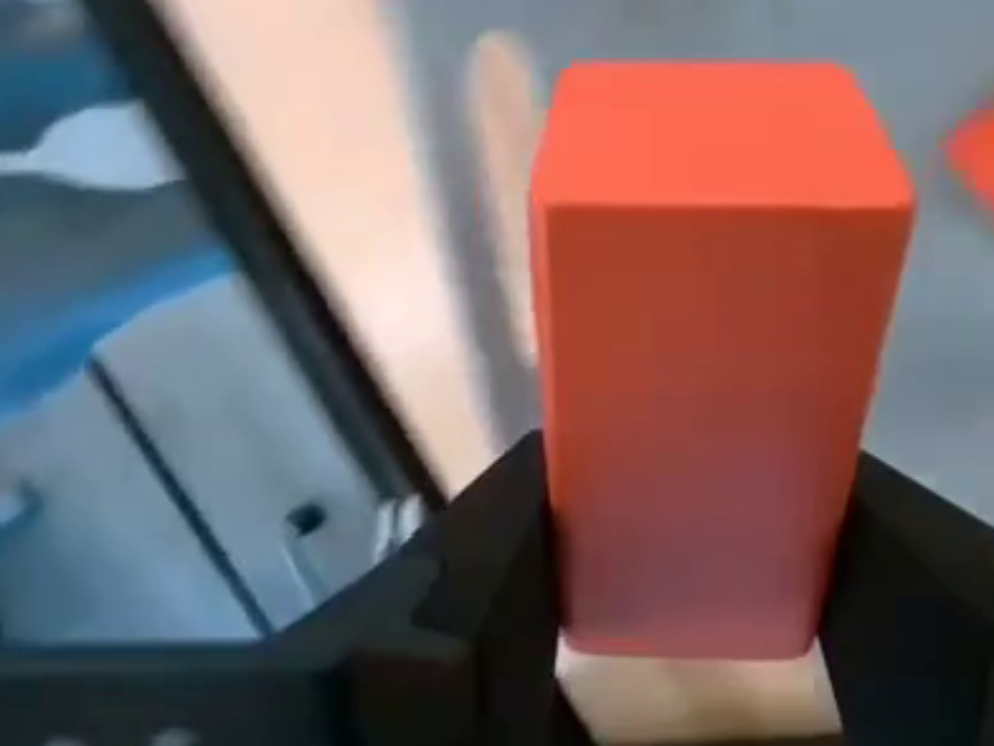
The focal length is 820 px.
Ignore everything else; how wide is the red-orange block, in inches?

1.2 inches

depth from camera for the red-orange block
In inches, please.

2.7 inches

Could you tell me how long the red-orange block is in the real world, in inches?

2.6 inches

